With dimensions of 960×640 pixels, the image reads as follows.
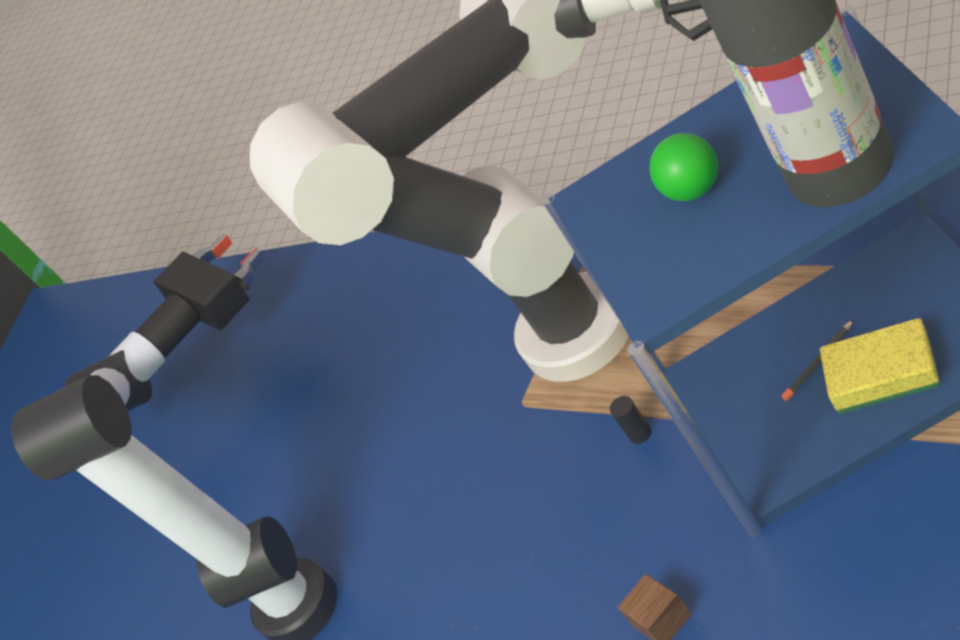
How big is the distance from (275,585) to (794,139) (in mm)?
703

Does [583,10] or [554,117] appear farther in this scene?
[554,117]

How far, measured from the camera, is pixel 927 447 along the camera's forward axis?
129.4 cm

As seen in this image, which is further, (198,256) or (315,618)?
(198,256)

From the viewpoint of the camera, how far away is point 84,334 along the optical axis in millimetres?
2069

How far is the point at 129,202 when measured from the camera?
3656 millimetres

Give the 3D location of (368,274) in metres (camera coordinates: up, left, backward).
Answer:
(0.059, 0.144, -1.841)

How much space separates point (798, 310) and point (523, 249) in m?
0.287

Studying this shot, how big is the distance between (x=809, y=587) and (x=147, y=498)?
606mm

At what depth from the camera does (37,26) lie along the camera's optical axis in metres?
4.638

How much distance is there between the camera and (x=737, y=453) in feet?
4.496

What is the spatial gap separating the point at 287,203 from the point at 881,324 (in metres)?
0.582

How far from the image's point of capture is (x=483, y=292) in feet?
5.622

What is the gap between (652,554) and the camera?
4.473 feet

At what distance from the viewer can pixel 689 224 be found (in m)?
1.195

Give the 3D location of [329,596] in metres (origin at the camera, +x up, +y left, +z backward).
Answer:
(-0.291, 0.158, -1.501)

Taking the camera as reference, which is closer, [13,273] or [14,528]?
[14,528]
